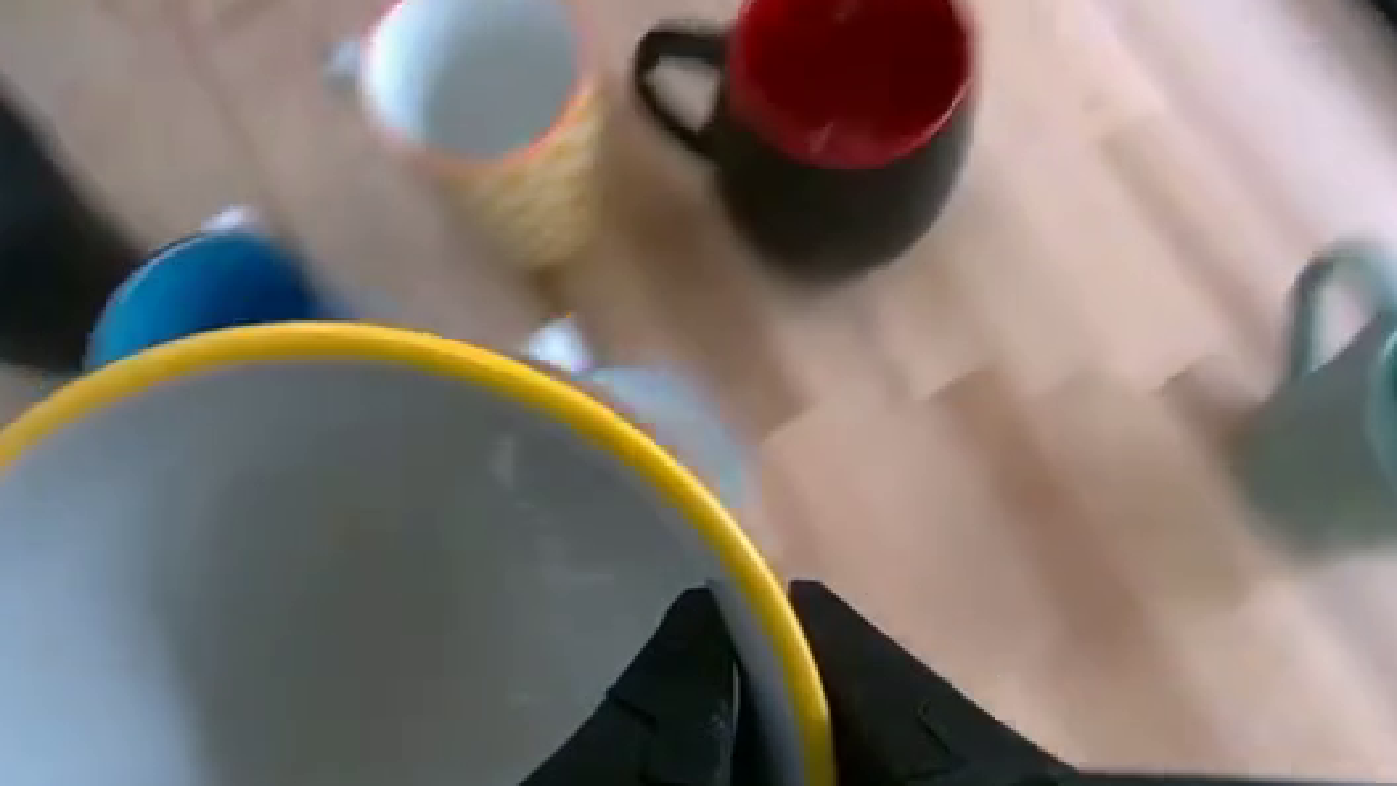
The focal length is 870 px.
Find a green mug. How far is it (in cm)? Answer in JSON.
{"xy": [1371, 448], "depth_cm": 27.4}
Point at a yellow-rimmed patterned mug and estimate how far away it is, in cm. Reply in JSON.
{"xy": [289, 580], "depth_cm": 11.9}
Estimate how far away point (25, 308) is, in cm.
34.9
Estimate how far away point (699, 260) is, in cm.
40.2
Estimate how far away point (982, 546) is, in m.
0.37
